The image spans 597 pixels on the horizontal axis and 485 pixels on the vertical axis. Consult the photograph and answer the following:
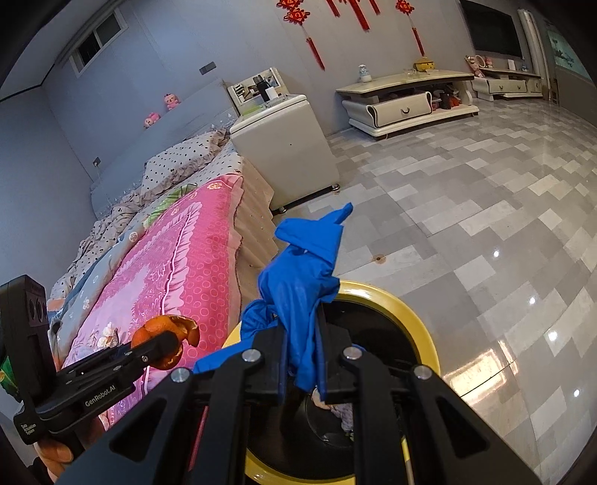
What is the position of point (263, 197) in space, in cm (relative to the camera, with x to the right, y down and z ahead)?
(-16.8, -27.6, 108.6)

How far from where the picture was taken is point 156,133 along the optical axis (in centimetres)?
164.4

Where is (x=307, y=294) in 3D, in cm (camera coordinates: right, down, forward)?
(0.4, 1.9, 10.9)

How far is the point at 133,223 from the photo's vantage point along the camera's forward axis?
1335 mm

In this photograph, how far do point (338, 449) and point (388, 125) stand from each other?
1975 mm

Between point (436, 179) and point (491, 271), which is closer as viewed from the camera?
point (491, 271)

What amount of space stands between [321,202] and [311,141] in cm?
36.2

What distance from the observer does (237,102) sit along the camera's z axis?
1622 mm

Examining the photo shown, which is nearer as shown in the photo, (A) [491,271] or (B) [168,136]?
(A) [491,271]

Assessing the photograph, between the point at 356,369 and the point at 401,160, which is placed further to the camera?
the point at 401,160

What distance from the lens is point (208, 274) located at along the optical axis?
390 millimetres

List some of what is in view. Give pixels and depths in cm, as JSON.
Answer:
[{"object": "crumpled blue glove", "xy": [299, 283], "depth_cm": 11.3}]

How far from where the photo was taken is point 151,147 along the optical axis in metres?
1.668

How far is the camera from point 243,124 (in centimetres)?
104.5

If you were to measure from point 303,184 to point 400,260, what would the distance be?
0.727 m

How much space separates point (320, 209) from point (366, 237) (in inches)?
15.14

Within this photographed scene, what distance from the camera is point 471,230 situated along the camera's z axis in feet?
2.461

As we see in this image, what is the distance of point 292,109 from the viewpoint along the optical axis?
3.285ft
